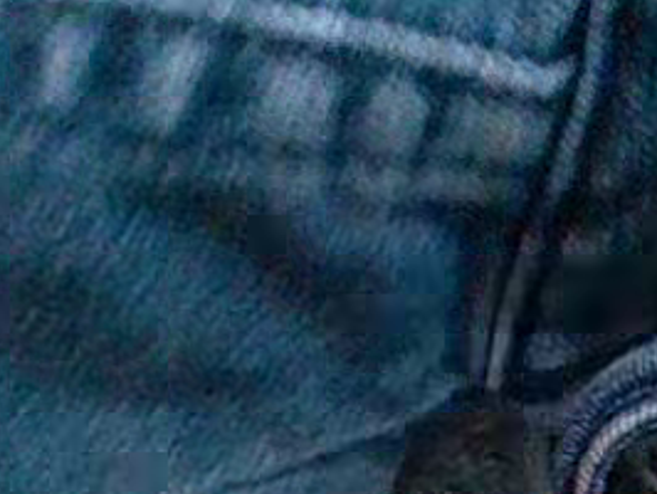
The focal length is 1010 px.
What's the distance to pixel <349, 280> from the camera position, in cm?
Answer: 9.4
What's the distance to pixel <552, 292> from the camera position, in cm?
Answer: 9.5
What's the distance to pixel <440, 287> from the camera position, in cm?
Answer: 9.6
What's the distance to pixel <238, 255> from the camera position, in cm?
Answer: 9.0
